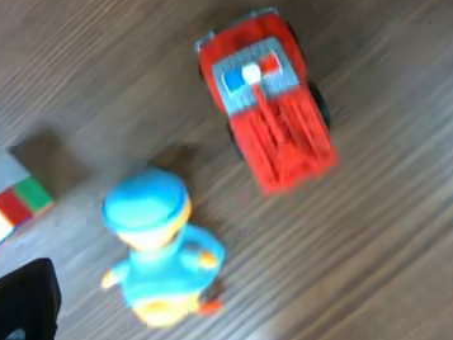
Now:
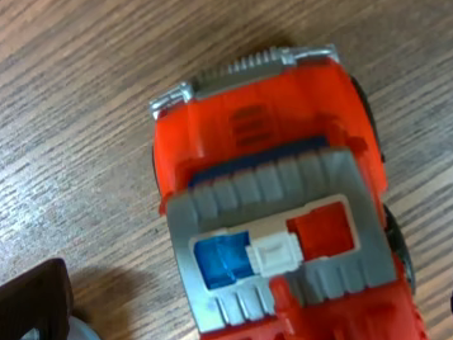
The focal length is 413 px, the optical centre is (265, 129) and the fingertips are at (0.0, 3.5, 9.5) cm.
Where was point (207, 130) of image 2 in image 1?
[222, 45]
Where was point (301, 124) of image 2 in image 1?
[258, 36]
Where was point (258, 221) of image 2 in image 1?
[244, 63]
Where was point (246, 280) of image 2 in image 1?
[243, 87]
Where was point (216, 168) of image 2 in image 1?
[227, 55]
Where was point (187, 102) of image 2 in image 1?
[212, 38]
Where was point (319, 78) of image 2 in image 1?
[267, 19]
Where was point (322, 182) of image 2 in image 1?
[266, 48]
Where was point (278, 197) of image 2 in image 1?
[250, 56]
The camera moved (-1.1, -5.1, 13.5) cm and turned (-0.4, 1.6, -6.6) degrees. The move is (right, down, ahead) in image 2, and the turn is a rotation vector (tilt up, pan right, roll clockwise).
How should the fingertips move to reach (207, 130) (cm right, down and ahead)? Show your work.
Same point in image 1: (222, 45)
Lens distortion: small
With the camera's turn undone = (222, 45) rotated by (0.4, -1.6, 6.6) degrees = (220, 37)
Disparity in y = 37 - 130 = -93 px
Pixels from centre = 37 - 129 = -92 px
Depth = (focal length * move down - pixels from centre * move ahead) / disparity = (413 * (-5.1) - (-92) * 13.5) / (-93) = (-2106.3 - (-1242)) / (-93) = -864.3 / (-93) = 9.3 cm
Right of the camera = (x - centre x) * depth / focal length = (207 - 265) * 9.3 / 413 = -1.3 cm
Down from the camera = (y - centre y) * depth / focal length = (130 - 129) * 9.3 / 413 = 0.0 cm
Offset = (right, down, depth) - fingertips = (-1.3, 0.0, 9.3) - (0.0, 3.5, 9.5) = (-1.3, -3.5, -0.2) cm
Between the fingers? no
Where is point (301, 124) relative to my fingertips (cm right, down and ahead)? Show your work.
Same point in image 1: (258, 36)
Lens distortion: small
With the camera's turn undone = (258, 36) rotated by (0.4, -1.6, 6.6) degrees = (257, 32)
Disparity in y = 32 - 124 = -92 px
Pixels from centre = 32 - 129 = -97 px
Depth = (focal length * move down - pixels from centre * move ahead) / disparity = (413 * (-5.1) - (-97) * 13.5) / (-92) = (-2106.3 - (-1309.5)) / (-92) = -796.8 / (-92) = 8.7 cm
Right of the camera = (x - centre x) * depth / focal length = (301 - 265) * 8.7 / 413 = 0.8 cm
Down from the camera = (y - centre y) * depth / focal length = (124 - 129) * 8.7 / 413 = -0.1 cm
Offset = (right, down, depth) - fingertips = (0.8, -0.1, 8.7) - (0.0, 3.5, 9.5) = (0.8, -3.6, -0.8) cm
Between the fingers? no
